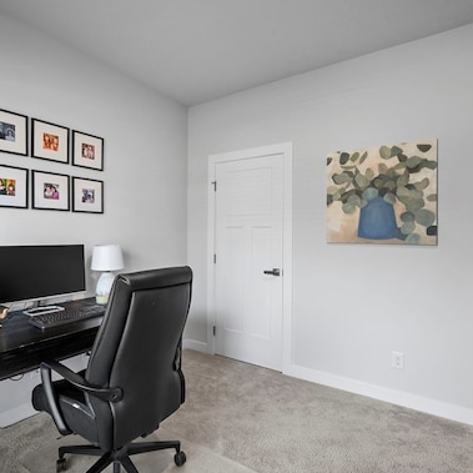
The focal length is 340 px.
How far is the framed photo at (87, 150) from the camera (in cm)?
269.3
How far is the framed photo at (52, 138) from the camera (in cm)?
242.6
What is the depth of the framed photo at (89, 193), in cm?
270.7
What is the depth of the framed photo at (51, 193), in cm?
243.8
